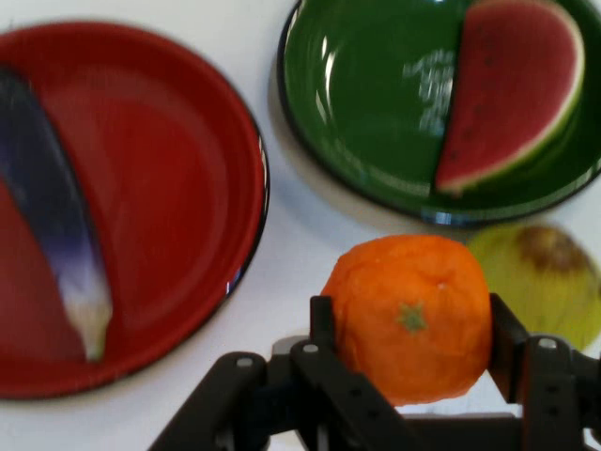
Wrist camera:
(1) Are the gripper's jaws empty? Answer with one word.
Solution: No
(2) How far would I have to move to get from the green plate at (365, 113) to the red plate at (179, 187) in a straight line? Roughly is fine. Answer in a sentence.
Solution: As the crow flies, the green plate at (365, 113) to the red plate at (179, 187) is 134 millimeters.
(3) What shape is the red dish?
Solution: Round
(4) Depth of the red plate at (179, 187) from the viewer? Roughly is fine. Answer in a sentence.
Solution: Looking through the camera, the red plate at (179, 187) is about 364 millimeters away.
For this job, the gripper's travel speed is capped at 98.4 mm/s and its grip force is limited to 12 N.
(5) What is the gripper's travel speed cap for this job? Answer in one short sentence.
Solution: The travel speed is capped at 98.4 mm/s.
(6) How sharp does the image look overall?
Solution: Slightly blurry
